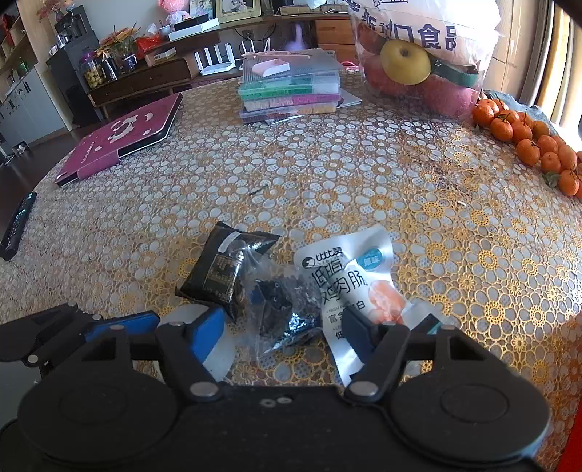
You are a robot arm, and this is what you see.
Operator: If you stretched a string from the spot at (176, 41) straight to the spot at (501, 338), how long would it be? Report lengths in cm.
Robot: Roughly 195.9 cm.
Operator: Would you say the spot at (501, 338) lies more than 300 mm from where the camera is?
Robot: nope
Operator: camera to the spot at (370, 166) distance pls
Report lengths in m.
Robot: About 0.254 m from the camera.
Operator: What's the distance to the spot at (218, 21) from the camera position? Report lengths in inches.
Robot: Its depth is about 50.1 in.
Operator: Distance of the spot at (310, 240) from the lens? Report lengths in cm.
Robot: I'd say 21.3 cm.
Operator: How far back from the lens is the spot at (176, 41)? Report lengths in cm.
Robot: Close to 124.1 cm.
